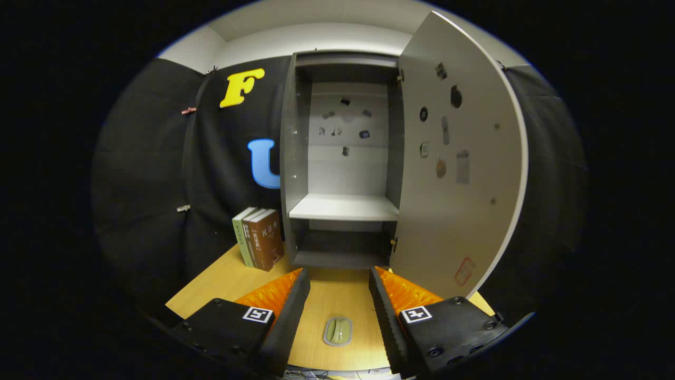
How far away from the viewer does the grey cabinet at x=289, y=158 sit? A rough figure will do. -> 473 mm.
Check whether the distance from the camera to the wooden table at x=221, y=285 is below 320 mm. (yes/no) -> No.
Where along the depth axis is pixel x=322, y=243, counting from the camera? A rough figure will do. -> 680 mm.
Any idea how far pixel x=203, y=173 is from the grey cabinet at x=289, y=158? A rough figure will do. -> 666 mm.
